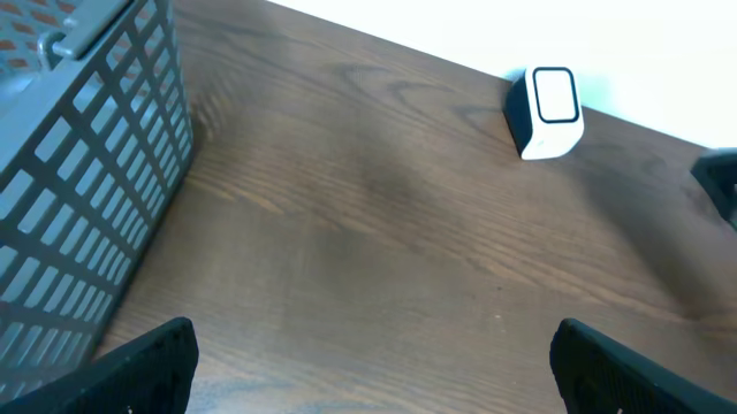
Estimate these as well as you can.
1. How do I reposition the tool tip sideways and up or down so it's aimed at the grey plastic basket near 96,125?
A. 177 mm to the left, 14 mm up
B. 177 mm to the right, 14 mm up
A.
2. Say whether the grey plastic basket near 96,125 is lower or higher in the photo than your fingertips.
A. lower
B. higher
B.
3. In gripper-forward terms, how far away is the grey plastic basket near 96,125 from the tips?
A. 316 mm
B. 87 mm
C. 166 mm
C.
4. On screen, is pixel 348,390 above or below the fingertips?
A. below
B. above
A.
